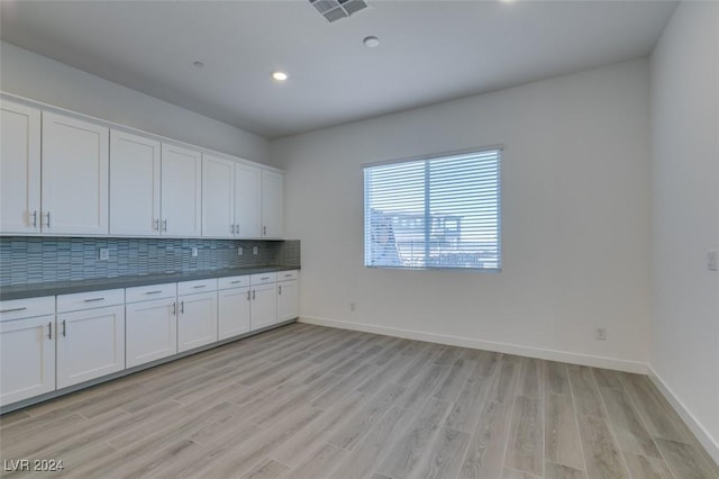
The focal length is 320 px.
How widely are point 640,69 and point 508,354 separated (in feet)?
10.1

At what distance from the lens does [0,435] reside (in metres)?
2.07

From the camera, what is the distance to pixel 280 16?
8.04 ft

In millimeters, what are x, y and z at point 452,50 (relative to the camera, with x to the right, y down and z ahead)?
(821, -1678, 2867)

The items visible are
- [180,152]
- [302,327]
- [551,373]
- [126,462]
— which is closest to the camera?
[126,462]

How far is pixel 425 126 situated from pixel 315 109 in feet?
4.69

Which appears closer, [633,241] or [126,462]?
[126,462]

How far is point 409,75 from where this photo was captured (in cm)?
332

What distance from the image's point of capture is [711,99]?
1931mm

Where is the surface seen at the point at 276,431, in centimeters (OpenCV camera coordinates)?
(-54, 126, 213)

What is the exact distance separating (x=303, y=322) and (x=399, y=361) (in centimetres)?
211

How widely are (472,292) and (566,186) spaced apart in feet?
4.89

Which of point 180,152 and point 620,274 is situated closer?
point 620,274

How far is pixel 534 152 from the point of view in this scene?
347cm

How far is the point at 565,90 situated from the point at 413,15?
192cm

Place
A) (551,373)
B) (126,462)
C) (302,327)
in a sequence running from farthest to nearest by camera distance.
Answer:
(302,327) > (551,373) > (126,462)

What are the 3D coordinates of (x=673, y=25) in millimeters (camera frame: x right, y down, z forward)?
(2345, -1598, 2416)

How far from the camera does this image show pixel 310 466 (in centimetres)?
179

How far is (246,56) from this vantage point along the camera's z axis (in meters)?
2.97

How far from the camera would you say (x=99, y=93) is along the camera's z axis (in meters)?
3.33

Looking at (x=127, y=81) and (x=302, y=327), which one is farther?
(x=302, y=327)

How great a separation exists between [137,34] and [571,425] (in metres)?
4.39

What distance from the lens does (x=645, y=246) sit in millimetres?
3012
